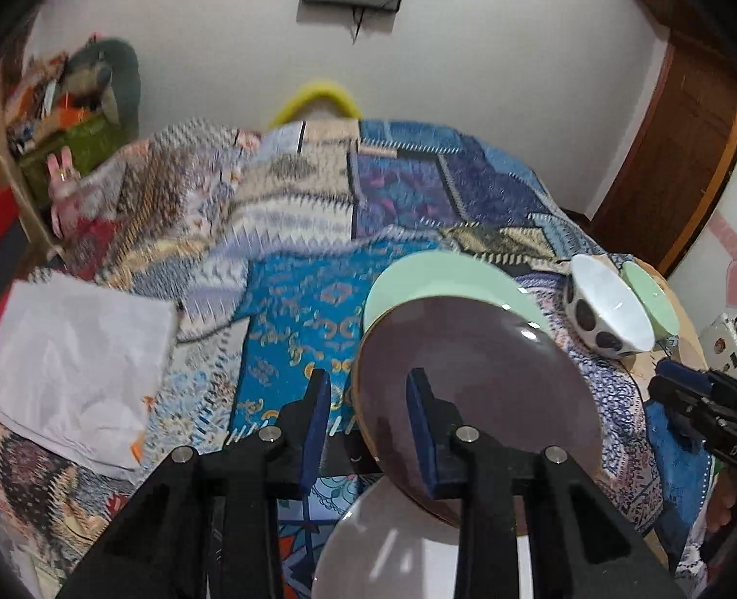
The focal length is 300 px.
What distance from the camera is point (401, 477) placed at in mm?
124

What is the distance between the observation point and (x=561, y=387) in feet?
0.649

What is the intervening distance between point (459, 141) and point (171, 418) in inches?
30.65

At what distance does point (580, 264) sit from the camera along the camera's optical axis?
0.288 meters

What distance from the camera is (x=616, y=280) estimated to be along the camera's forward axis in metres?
0.291

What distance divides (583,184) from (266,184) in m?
2.298

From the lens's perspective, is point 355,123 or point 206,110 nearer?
point 355,123

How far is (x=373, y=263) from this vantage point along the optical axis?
30.5cm

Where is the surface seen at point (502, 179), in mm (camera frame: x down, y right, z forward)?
(-266, 295, 573)

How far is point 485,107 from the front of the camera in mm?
1245

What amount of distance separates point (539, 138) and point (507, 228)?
148.7cm

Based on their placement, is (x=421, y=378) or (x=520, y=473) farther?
(x=421, y=378)

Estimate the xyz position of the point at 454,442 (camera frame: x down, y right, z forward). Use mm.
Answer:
(39, 24, 73)

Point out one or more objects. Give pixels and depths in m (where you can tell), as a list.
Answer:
- wooden door (675,159)
- purple plate (476,377): 0.197 m
- crumpled white sheet (78,368)
- white plate (394,547): 0.123 m
- mint green plate (437,280): 0.276 m
- green bowl (653,300)

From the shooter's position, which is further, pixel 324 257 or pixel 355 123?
pixel 355 123

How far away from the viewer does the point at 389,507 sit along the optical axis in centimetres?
13.7

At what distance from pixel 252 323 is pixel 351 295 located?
10.4 centimetres

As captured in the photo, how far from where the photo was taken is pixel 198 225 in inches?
21.36
